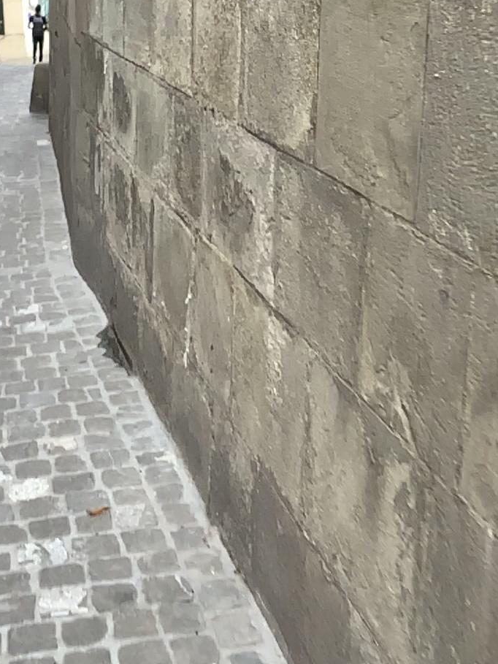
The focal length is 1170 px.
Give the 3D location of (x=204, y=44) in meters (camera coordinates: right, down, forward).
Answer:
(-0.11, -0.70, 2.81)

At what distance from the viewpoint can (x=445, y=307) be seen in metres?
1.64

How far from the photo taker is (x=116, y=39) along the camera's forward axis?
384 cm

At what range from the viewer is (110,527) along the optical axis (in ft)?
9.70

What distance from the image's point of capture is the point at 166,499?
3086 mm

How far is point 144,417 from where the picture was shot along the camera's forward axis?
141 inches

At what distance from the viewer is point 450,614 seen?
169 centimetres

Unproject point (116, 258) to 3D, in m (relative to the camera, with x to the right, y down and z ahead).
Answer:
(-0.46, -0.26, 4.08)

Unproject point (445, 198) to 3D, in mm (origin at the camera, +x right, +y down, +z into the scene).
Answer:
(269, -185, 1623)

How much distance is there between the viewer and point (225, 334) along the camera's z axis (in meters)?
2.75

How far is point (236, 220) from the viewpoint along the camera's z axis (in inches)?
103

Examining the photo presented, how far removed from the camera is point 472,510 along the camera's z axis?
63.1 inches
